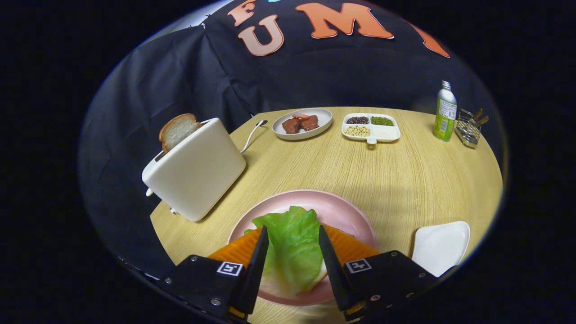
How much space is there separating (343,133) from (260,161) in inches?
9.28

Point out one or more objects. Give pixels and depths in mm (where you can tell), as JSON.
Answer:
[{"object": "green-and-white bottle", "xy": [444, 112]}, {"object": "leafy greens", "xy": [290, 243], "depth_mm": 160}, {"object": "white divided dish", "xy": [387, 132], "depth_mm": 312}, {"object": "small wire rack", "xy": [468, 130]}, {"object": "pink plate", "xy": [342, 211], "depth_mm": 199}, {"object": "oval dish", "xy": [315, 128], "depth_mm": 407}]

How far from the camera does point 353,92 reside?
54.9 cm

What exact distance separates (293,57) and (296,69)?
80 mm

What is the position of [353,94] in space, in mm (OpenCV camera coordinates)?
(276, -384, 555)

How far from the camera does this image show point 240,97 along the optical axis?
0.92m

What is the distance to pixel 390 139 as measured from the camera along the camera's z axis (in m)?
0.29

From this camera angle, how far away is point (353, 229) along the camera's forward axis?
0.572ft

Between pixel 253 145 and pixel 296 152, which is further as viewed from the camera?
pixel 253 145

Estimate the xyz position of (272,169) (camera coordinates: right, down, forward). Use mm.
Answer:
(-50, 6, 356)

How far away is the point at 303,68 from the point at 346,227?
2.512 ft

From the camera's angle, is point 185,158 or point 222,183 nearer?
point 185,158

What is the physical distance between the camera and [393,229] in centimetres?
16.3

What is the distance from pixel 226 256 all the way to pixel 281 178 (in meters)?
0.25

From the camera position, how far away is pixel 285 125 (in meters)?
0.49

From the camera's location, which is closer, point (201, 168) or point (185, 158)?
point (185, 158)

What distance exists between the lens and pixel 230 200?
312mm

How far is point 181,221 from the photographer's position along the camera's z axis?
295 mm
